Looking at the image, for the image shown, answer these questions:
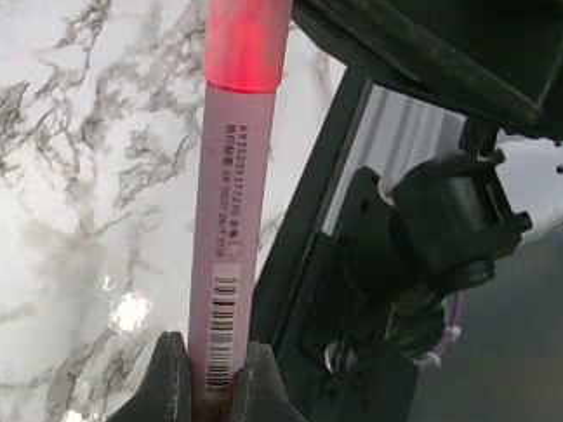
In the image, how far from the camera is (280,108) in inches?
23.20

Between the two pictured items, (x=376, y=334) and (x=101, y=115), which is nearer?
(x=101, y=115)

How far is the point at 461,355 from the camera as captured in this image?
0.598m

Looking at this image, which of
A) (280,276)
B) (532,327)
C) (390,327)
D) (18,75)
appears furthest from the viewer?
(532,327)

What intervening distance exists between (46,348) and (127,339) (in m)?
0.052

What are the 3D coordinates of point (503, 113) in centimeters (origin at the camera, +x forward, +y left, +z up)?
(14.3, -4.5, 2.0)

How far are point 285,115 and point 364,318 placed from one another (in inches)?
7.30

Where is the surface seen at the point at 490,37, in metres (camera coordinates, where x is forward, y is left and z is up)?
(0.142, -0.042, 0.035)

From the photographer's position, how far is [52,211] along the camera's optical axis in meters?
0.420

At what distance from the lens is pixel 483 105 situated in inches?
5.48

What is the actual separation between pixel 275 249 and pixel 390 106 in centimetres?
24.1

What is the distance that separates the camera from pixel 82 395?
382 mm

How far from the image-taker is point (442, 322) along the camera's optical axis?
59.6cm

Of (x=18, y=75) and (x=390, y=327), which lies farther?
(x=390, y=327)

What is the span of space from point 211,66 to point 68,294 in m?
0.325

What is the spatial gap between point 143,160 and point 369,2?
0.387m

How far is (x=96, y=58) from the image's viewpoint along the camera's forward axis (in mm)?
491

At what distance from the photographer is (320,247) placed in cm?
54.3

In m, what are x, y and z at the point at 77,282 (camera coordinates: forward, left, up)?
(0.410, 0.125, -0.044)

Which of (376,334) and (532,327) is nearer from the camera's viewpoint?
(376,334)

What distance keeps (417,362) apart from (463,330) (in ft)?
0.244

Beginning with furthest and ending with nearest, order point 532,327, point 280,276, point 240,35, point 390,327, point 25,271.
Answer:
1. point 532,327
2. point 390,327
3. point 280,276
4. point 25,271
5. point 240,35

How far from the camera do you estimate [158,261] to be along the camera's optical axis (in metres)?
0.452
